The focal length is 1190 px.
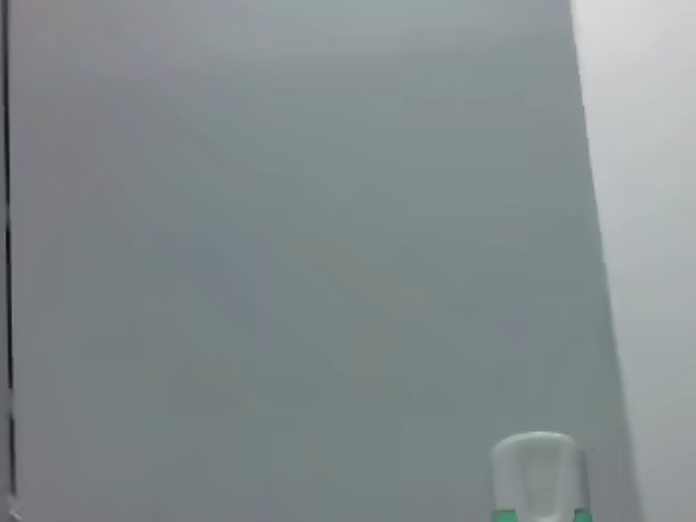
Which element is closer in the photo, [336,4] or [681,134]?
[336,4]

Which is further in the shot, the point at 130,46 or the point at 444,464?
the point at 130,46

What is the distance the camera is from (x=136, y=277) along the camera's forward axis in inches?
31.33

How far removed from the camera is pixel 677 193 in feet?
9.079

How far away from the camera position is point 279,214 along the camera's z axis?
793 mm

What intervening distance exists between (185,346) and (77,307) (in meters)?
0.082

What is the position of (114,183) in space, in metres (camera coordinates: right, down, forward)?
(-0.160, -0.054, 0.816)

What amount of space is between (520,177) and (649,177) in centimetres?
208.8

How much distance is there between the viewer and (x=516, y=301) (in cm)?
75.5

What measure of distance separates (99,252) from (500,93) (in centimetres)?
28.7

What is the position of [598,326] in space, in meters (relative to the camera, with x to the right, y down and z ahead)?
(0.153, 0.041, 0.744)

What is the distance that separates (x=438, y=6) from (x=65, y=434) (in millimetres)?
377

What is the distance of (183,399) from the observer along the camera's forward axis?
2.523ft

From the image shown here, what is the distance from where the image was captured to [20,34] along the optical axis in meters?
0.857

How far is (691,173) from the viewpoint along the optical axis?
2.770 meters

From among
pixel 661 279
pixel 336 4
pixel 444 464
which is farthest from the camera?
pixel 661 279

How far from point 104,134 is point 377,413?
0.900ft

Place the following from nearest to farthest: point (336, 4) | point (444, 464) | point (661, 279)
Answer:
1. point (444, 464)
2. point (336, 4)
3. point (661, 279)

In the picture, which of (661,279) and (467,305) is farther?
(661,279)

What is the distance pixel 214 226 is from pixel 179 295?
0.052 metres

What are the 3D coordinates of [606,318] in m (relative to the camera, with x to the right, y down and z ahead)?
(0.158, 0.036, 0.746)

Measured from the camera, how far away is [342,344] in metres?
0.764

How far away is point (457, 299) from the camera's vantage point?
0.761 m
